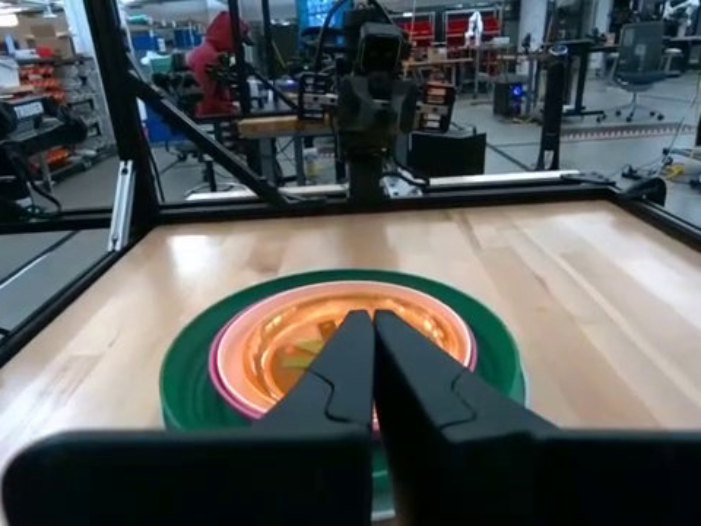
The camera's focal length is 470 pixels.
Could you estimate how far the spot at pixel (82, 352) is from the camera in centimetres?
=> 41.8 cm
Could you tell me how far apart the spot at pixel (603, 202) and the spot at pixel (156, 29) really are in centimetres?
=> 420.4 cm
Tell me how far into the scene the spot at pixel (284, 268) sits, measured from the camera. Report lengths in centimetres.
=> 56.4 cm
I want to know how far the spot at pixel (156, 29) is from the camera. Report lengths in centimetres.
=> 390.5 cm
